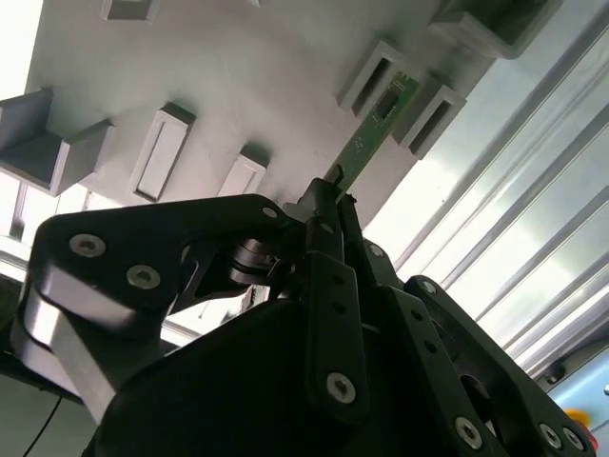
Q1. Please report the distance between the lens and the grey slotted holder at pixel column 164, row 154.
A1. 8 in.

Q2. does the spot at pixel column 473, row 193 sit further than 4 in away from the lens
True or false?
A2. True.

Q3. The spot at pixel column 303, row 128 nearer to the lens than the spot at pixel column 343, row 220? True or false?
A3. False.

Q4. The spot at pixel column 414, row 49 vs the spot at pixel column 365, row 266, which is nearer the lens?
A4. The spot at pixel column 365, row 266.

Q5. Between the spot at pixel column 579, row 252 and the spot at pixel column 230, row 220, what's closest to the camera?
A5. The spot at pixel column 230, row 220.

